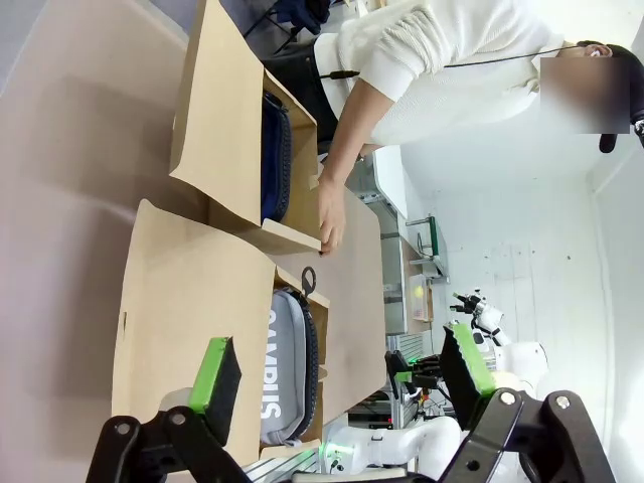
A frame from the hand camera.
Question: Estimate the camera's range to the grey case at (282, 367). A rough figure will do. Tell me briefly.
Answer: Maybe 478 mm.

Question: distance camera point (500, 403)
A rough figure will do. Tell me briefly.
Answer: Close to 88 mm.

Question: How far apart, point to point, are the grey case at (282, 367) and point (175, 340)? A rough figure will do. Tell me briefly.
Answer: Looks like 207 mm.

Question: distance from camera to point (197, 458)? A rough figure will do. Tell me briefly.
Answer: About 76 mm from the camera.

Question: Say how far point (260, 389) is from point (553, 146). A rough figure will do. Tell me briefly.
Answer: Straight line: 3380 mm.

Question: Let me know whether point (346, 300) is farther from the camera than 510 mm. True or false?
Answer: True

